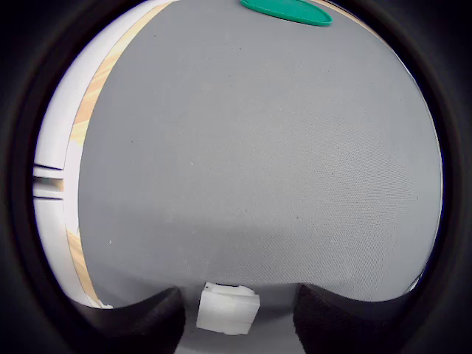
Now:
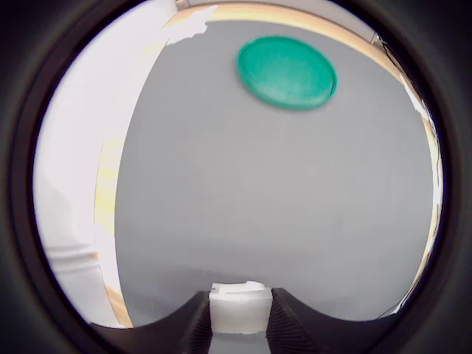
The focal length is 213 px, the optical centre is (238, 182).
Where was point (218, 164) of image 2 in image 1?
[223, 44]
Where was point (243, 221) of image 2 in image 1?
[253, 91]
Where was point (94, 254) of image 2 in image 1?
[59, 182]
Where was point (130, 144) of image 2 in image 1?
[129, 51]
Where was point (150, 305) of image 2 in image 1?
[109, 250]
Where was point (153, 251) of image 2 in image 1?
[123, 149]
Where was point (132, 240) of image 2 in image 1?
[102, 141]
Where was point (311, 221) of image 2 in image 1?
[339, 104]
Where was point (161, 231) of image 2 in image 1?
[139, 117]
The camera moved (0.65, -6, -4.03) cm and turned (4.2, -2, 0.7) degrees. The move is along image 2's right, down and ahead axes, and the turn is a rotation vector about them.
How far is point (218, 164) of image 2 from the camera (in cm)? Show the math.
In image 1: (223, 44)
Lens distortion: too large to triangulate
Depth ≈ 13.5 cm
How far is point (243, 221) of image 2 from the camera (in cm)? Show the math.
In image 1: (253, 91)
Lens distortion: too large to triangulate
Depth ≈ 13.0 cm
